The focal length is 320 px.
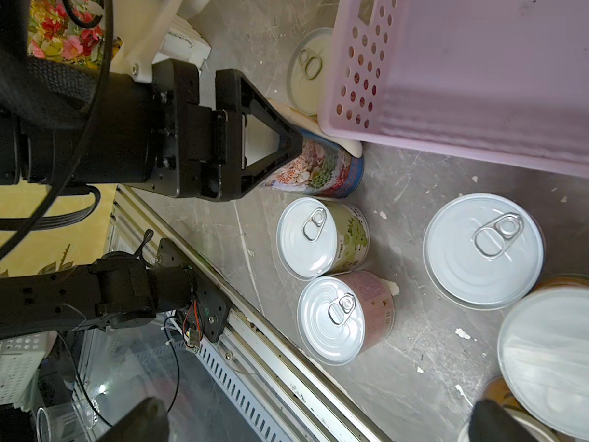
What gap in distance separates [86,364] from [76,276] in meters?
0.520

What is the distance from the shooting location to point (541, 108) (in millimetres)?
248

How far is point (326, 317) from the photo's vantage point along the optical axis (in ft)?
0.984

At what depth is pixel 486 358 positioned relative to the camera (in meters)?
0.268

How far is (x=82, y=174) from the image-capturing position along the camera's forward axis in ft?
0.570

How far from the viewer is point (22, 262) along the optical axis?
646 millimetres

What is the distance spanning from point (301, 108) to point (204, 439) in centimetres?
47.9

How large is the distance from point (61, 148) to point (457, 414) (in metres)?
0.342

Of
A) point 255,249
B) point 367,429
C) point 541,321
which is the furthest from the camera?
point 255,249

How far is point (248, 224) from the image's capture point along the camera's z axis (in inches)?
17.98

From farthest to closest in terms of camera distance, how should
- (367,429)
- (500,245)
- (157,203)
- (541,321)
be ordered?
1. (157,203)
2. (367,429)
3. (500,245)
4. (541,321)

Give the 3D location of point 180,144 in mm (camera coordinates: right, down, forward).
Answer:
(-61, -38, 179)

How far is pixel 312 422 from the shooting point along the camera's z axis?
377 millimetres

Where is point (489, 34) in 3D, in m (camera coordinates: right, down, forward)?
(0.167, -0.148, 0.273)

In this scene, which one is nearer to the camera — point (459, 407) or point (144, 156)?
point (144, 156)

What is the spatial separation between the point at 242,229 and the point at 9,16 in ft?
1.182

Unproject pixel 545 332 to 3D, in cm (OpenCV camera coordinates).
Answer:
(14.3, 5.9, 17.6)

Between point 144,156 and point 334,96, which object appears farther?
point 334,96

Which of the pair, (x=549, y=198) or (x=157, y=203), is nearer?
(x=549, y=198)

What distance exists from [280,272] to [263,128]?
22.6cm

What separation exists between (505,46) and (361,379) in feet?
1.049

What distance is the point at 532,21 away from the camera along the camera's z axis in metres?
0.254

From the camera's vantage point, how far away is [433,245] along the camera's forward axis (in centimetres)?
24.1
